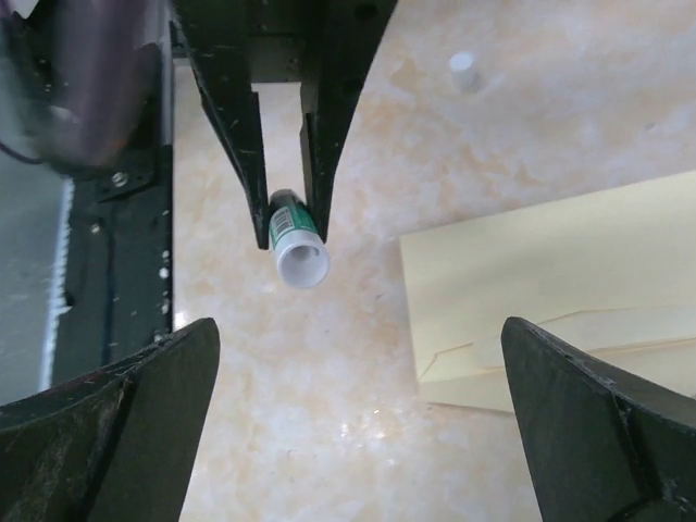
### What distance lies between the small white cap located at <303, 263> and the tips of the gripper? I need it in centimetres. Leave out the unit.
4.1

